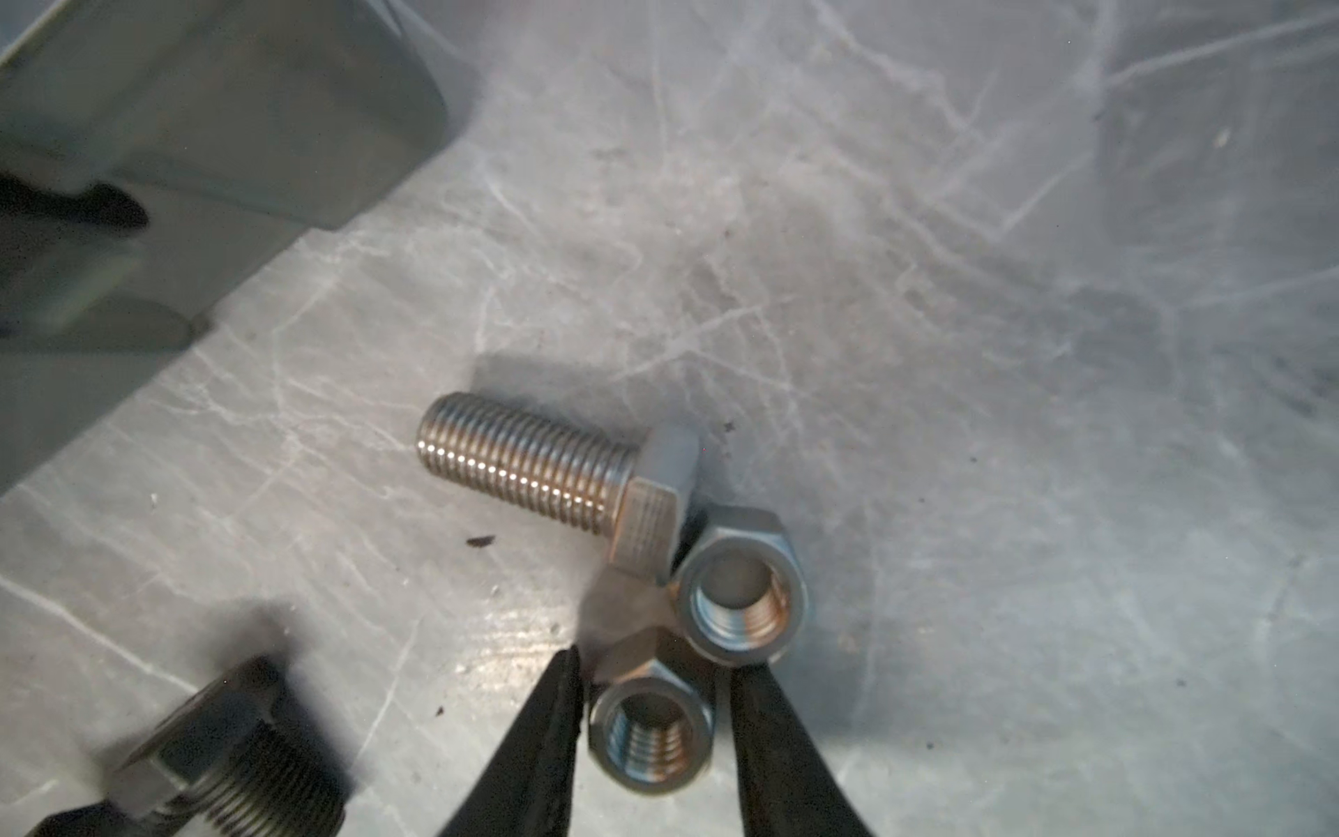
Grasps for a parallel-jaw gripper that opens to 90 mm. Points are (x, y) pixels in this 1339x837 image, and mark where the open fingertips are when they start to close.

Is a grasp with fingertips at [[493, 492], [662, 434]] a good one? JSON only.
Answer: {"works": false, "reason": "too_narrow"}

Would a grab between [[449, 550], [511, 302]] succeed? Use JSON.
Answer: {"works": true}

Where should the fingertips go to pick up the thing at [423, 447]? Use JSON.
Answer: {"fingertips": [[574, 561], [582, 364]]}

